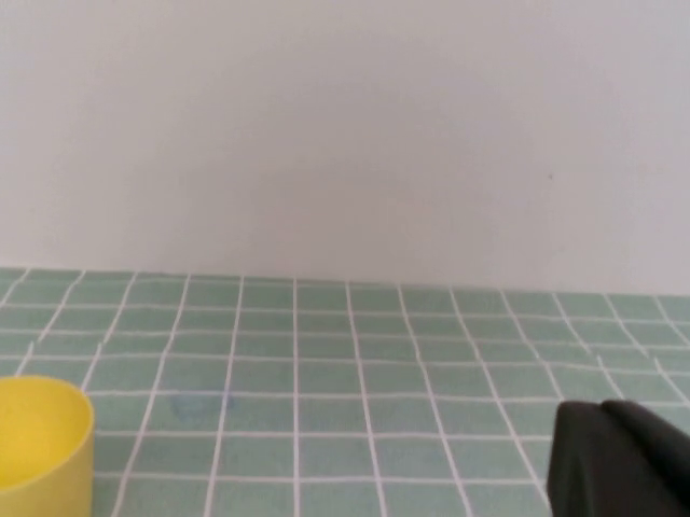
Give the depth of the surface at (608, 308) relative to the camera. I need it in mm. 618 millimetres
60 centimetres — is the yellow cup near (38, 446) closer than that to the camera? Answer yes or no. Yes
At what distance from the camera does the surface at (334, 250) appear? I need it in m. 0.615 metres
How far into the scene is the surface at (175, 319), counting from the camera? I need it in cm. 54.5 centimetres
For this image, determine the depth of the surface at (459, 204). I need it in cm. 59.8 centimetres
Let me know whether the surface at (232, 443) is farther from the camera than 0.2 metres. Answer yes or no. Yes
